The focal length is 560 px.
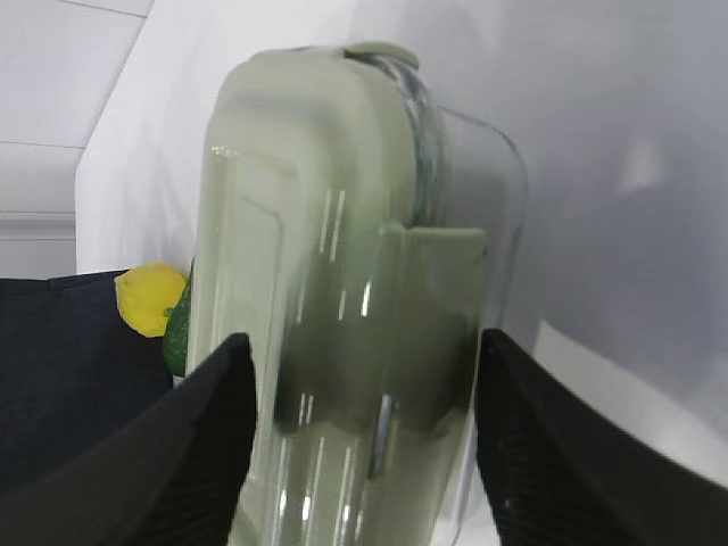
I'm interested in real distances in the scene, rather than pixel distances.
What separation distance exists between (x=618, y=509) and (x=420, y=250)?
52 mm

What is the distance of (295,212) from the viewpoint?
112 millimetres

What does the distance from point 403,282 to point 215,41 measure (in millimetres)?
300

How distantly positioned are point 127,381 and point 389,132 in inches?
14.72

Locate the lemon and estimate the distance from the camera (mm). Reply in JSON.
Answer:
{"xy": [149, 298], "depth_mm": 375}

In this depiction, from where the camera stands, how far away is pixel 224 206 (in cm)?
15.1

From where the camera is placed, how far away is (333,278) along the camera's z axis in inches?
4.16

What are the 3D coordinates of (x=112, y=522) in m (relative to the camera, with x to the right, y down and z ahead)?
(-0.027, 0.028, 0.059)

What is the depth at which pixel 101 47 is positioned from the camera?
0.54 m

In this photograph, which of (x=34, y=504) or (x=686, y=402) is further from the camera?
(x=686, y=402)

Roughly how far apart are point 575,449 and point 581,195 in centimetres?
7.2

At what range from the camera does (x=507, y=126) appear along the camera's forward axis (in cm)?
15.1

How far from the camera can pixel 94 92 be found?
642 mm

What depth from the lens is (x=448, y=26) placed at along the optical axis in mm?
171

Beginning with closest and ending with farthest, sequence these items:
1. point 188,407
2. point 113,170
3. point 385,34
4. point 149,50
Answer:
point 188,407, point 385,34, point 149,50, point 113,170

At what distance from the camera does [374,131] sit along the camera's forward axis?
0.342ft

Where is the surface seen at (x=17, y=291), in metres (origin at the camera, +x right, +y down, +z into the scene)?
(-0.261, 0.029, 0.421)

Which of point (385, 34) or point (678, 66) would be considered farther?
point (385, 34)
